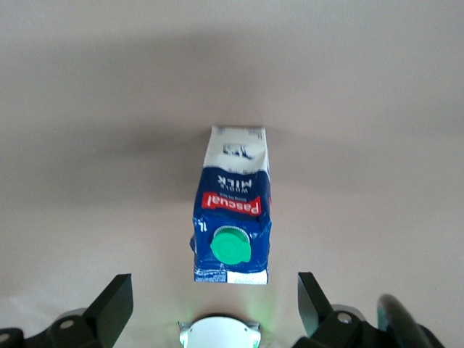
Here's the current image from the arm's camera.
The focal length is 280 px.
To grasp the milk seen at [232, 217], the gripper must open about 7.2 centimeters.
The milk seen at [232, 217] appears at a camera distance of 25.0 centimeters.
